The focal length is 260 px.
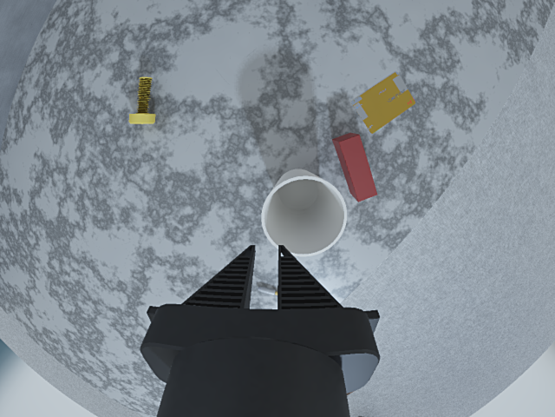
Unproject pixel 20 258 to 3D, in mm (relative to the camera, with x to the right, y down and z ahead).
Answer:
(-649, 126, 428)

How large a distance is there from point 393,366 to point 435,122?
205.2 centimetres

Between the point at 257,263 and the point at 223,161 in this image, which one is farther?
the point at 257,263

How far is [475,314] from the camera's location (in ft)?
5.04

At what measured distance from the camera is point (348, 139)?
30.1 cm

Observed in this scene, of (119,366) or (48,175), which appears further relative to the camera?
(119,366)

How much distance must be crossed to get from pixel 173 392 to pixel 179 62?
1.216 feet

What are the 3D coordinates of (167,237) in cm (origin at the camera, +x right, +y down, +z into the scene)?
(-17.6, 4.7, 39.5)

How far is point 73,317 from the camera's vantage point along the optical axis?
0.48 m

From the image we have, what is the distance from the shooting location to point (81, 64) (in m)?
0.30

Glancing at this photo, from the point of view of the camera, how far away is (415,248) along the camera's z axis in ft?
4.39

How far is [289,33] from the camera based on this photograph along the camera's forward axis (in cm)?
29.6

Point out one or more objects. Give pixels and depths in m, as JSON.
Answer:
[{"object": "bolt", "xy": [143, 102], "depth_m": 0.302}, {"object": "card", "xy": [383, 102], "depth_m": 0.323}, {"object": "cup", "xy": [303, 214], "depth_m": 0.359}, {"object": "block", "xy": [355, 166], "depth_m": 0.311}, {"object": "plug", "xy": [267, 290], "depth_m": 0.413}]

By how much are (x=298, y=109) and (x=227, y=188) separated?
0.15 metres

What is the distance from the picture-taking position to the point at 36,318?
19.62 inches

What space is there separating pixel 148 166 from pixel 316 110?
0.26 meters

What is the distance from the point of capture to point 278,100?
0.33 meters

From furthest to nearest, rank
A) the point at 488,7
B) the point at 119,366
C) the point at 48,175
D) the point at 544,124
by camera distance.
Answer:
the point at 544,124 → the point at 119,366 → the point at 48,175 → the point at 488,7
